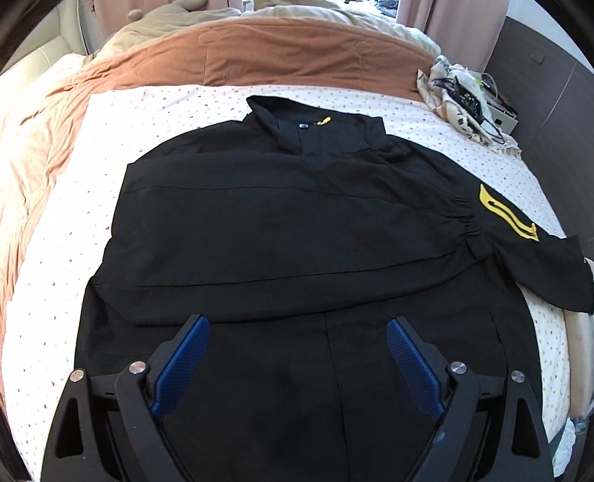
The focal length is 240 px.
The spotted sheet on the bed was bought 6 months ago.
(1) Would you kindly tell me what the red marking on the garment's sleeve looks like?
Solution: The sleeve marking is actually yellow.
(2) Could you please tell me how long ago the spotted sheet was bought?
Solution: The spotted sheet was bought 6 months ago.
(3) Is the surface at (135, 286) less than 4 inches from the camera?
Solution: No.
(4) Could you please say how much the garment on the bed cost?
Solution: Sorry, the photo can't tell me that.
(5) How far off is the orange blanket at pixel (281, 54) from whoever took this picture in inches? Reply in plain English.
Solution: Around 18.2 inches.
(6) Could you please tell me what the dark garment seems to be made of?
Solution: It seems to be made of woven fabric.
